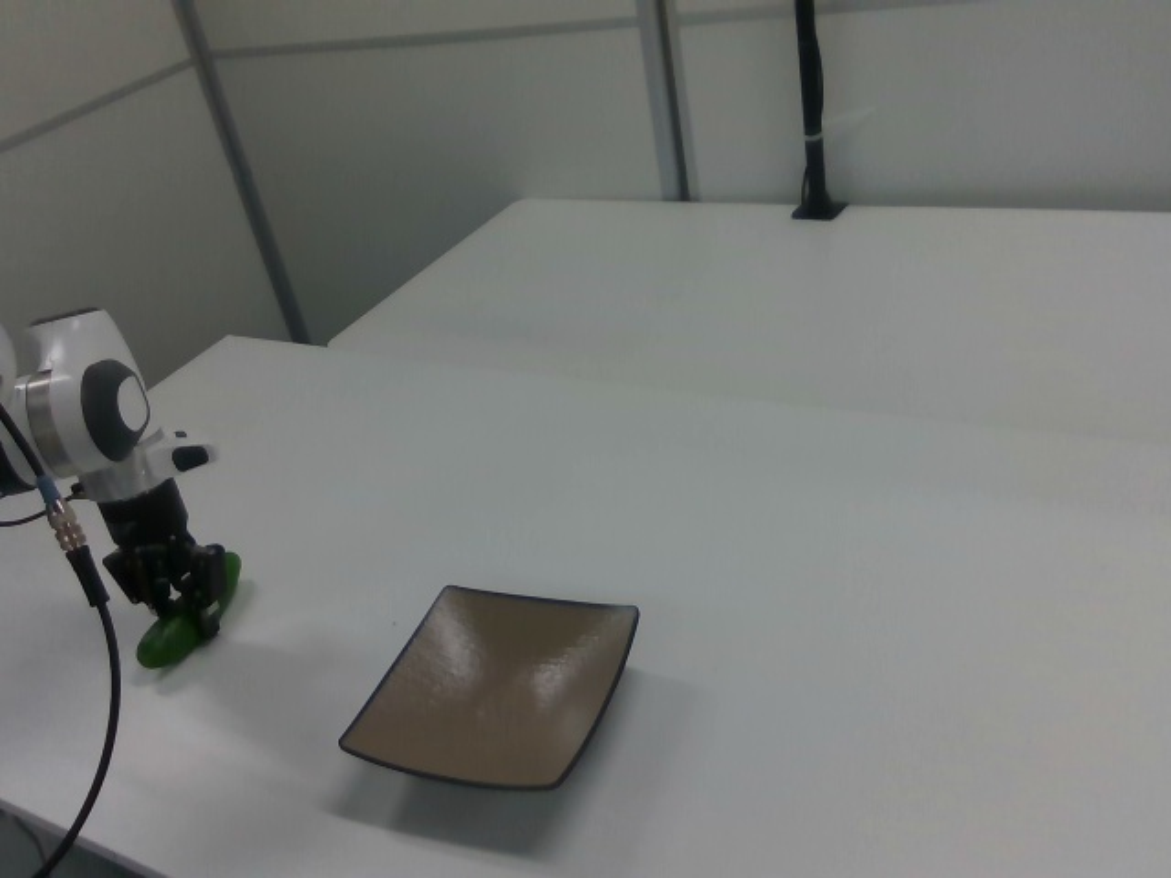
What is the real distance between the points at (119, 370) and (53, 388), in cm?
6.9
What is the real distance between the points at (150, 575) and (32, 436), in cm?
24.9
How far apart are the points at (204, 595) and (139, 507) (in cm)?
11.3
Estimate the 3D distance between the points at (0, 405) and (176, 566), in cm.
39.0
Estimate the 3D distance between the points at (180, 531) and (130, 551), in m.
0.068
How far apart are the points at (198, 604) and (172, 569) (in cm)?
4.5
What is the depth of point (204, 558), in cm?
110.7
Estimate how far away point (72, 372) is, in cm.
96.5
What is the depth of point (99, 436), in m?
0.958
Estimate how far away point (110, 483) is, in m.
1.063
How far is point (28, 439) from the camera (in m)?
0.943
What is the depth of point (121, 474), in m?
1.062
